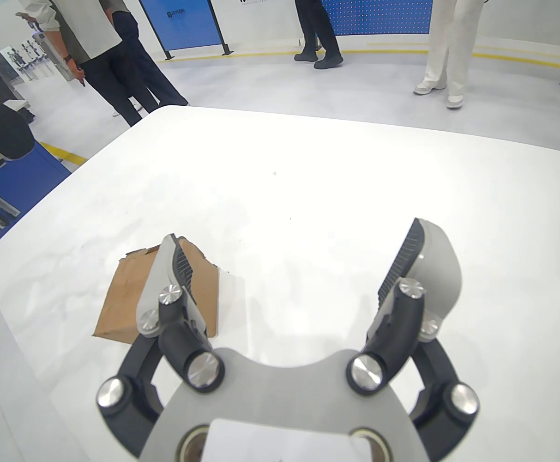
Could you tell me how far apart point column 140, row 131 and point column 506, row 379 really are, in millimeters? approx. 824 mm
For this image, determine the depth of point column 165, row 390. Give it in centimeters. approx. 22.2 cm
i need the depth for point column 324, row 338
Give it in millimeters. approx. 222 mm
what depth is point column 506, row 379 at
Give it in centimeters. approx. 17.2 cm
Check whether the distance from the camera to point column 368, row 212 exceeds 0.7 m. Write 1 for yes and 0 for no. 0
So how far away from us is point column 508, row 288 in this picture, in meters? approx. 0.210 m
